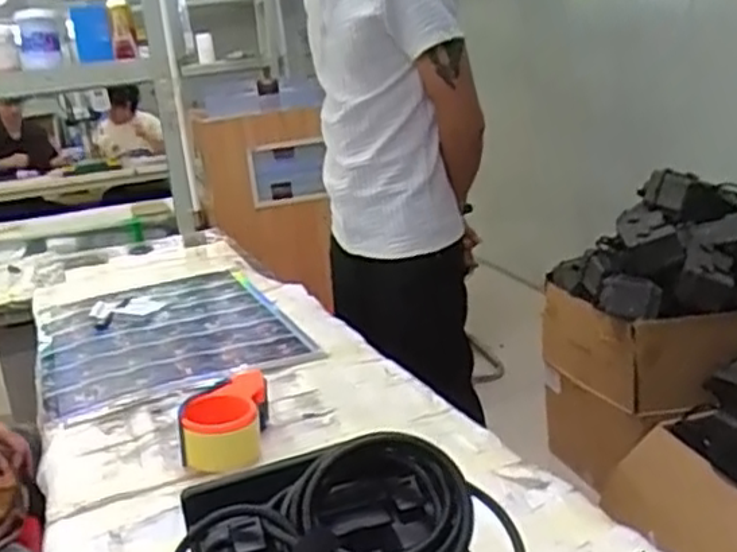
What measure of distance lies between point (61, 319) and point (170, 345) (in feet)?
1.08

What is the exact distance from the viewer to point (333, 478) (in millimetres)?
577

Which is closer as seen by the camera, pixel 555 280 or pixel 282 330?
pixel 282 330

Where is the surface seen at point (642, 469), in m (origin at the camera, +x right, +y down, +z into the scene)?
(0.566, 0.401, 1.657)

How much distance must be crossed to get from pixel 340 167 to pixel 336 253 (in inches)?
6.45

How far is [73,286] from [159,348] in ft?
2.39

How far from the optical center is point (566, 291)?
198.0 cm

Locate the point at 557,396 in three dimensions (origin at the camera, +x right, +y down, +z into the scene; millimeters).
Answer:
(474, 303, 2009)

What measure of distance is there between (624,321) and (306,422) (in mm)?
1044

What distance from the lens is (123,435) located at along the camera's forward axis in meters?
0.94

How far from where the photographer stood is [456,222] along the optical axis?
4.662ft

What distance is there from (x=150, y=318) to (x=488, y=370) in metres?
1.61

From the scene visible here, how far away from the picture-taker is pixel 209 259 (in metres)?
1.80

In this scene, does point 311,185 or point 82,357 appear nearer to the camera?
point 82,357

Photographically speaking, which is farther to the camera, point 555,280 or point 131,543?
point 555,280

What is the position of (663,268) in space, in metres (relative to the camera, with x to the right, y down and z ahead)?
(0.634, -0.016, 1.721)

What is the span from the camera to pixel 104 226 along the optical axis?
2.51 m

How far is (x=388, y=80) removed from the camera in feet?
4.42

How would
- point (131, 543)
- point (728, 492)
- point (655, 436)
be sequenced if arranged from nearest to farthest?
point (131, 543) < point (728, 492) < point (655, 436)

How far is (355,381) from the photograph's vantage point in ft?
3.36

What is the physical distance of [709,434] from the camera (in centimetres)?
157.3

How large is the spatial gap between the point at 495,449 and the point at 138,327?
722 mm

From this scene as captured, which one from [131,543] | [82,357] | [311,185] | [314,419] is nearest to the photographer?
[131,543]
